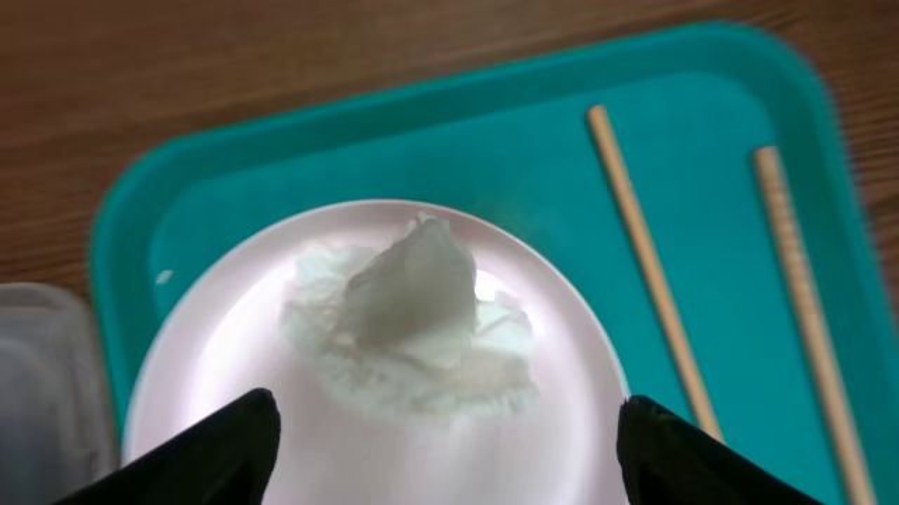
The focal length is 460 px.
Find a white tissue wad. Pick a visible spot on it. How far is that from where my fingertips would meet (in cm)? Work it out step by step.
Where the fingertips would meet: pixel (446, 415), depth ≈ 9.5 cm
White tissue wad: pixel (419, 372), depth ≈ 18.0 cm
Forward = object depth − fingertip depth = 18.0 − 9.5 = 8.5 cm
Right of the fingertips ≈ -1.2 cm
Down from the fingertips ≈ 1.3 cm
Straight-line distance = √(forward² + right² + down²) = √(8.5² + (-1.2)² + 1.3²) = 8.7 cm
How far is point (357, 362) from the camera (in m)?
0.183
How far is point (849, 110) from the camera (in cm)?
20.7
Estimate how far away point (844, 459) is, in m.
0.189
